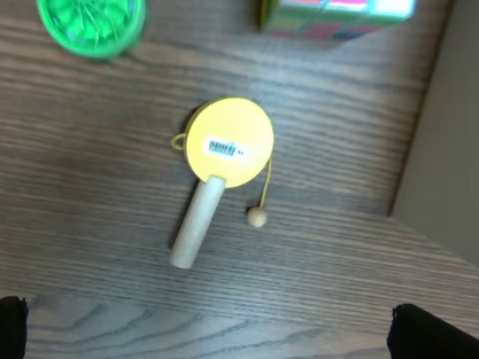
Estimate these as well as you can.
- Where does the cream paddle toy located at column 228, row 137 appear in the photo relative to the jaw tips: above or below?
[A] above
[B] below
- [A]
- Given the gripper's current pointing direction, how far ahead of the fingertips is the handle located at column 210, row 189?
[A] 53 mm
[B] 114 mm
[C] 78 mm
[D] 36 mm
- [B]
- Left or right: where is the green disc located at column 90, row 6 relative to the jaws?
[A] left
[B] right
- [A]
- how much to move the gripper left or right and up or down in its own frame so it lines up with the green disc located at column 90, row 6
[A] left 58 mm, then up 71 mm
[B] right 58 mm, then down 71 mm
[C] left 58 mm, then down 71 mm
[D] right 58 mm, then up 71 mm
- [A]
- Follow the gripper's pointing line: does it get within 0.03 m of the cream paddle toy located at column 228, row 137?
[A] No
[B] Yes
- [B]
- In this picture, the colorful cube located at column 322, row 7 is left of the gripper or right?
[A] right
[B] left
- [A]
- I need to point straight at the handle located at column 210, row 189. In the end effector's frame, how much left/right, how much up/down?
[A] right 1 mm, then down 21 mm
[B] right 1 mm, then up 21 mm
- [A]
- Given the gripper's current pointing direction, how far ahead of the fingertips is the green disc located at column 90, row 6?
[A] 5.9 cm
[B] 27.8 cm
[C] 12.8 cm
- [C]
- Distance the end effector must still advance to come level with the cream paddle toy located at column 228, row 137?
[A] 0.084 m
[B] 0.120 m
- [B]
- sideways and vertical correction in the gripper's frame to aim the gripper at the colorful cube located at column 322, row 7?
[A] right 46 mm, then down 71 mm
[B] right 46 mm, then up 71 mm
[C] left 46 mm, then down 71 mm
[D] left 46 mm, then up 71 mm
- [B]
